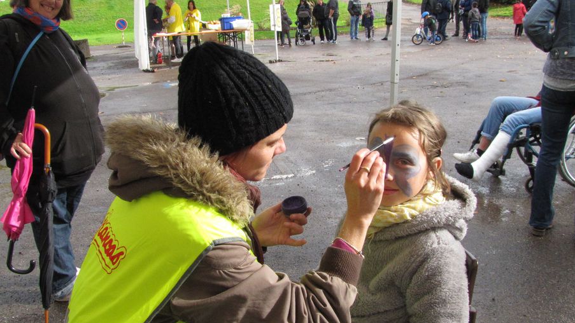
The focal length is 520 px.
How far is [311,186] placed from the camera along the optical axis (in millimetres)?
5389

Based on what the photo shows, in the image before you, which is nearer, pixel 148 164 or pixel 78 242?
pixel 148 164

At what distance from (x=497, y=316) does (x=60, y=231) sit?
277 centimetres

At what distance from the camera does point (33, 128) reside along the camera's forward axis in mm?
2854

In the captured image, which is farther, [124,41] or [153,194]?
[124,41]

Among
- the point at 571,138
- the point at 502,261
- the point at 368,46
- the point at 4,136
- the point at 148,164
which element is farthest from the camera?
the point at 368,46

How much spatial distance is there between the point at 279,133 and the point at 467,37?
64.5ft

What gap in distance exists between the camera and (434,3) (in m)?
19.2

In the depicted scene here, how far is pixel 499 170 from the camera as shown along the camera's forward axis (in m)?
5.24

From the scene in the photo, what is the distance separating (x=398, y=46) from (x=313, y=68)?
9.79 m

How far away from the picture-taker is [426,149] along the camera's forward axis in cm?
203

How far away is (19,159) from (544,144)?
3590 mm

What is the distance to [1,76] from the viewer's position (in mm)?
2834

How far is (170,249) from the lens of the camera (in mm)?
1293

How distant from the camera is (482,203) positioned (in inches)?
191

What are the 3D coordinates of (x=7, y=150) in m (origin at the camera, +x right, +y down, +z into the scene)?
(-1.54, -0.06, 2.85)

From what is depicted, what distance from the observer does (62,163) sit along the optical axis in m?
3.09

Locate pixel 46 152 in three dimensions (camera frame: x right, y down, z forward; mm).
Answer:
(-1360, -52, 2925)

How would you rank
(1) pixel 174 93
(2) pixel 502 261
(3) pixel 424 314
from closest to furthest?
1. (3) pixel 424 314
2. (2) pixel 502 261
3. (1) pixel 174 93

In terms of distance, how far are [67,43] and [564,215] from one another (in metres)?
4.16

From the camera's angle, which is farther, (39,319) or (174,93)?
(174,93)

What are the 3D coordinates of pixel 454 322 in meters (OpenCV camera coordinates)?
(0.56, 0.54, 1.74)

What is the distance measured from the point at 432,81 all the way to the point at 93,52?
47.4ft
